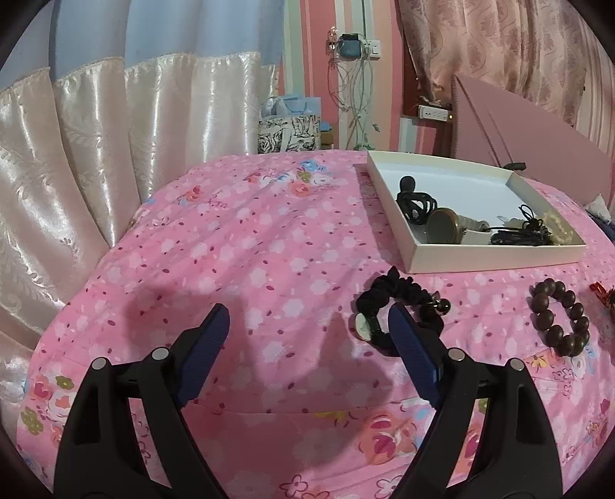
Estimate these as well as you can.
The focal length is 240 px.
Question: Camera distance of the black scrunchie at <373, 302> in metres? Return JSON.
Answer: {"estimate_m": 0.163}

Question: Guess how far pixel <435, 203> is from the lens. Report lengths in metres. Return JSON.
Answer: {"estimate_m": 0.225}

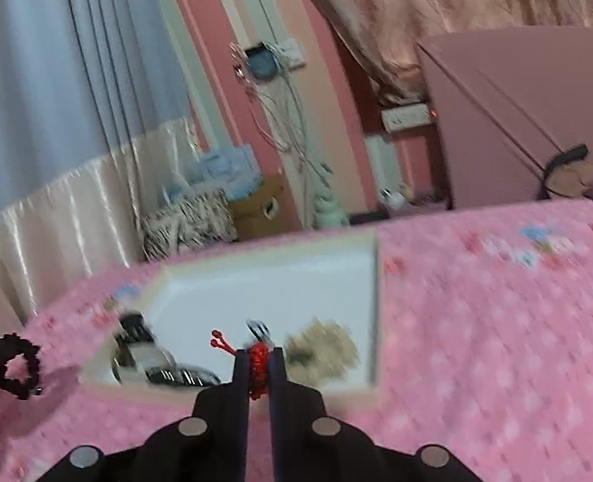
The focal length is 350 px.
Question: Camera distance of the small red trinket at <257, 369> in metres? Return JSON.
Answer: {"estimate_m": 0.113}

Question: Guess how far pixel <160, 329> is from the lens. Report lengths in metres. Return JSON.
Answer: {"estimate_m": 0.437}

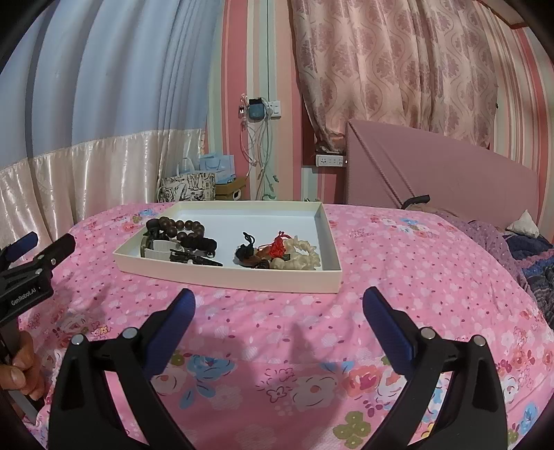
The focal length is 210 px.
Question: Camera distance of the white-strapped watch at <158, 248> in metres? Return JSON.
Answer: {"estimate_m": 0.291}

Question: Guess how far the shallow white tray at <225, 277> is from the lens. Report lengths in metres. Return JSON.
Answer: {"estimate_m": 0.242}

